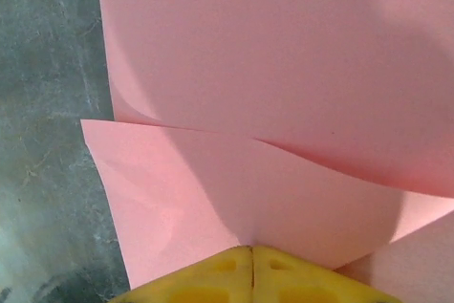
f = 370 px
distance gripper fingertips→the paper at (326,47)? 5.6 cm
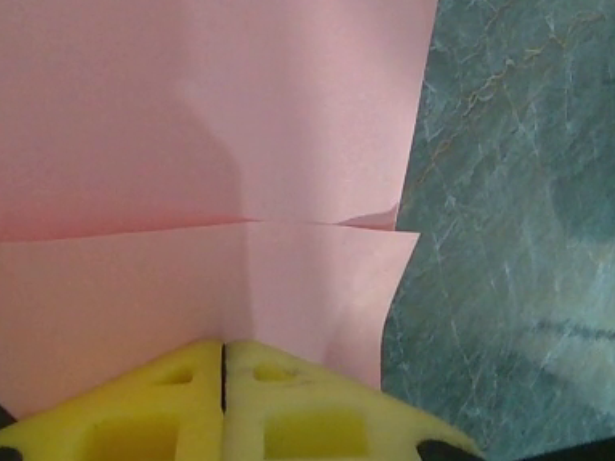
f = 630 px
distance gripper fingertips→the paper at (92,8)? 5.6 cm
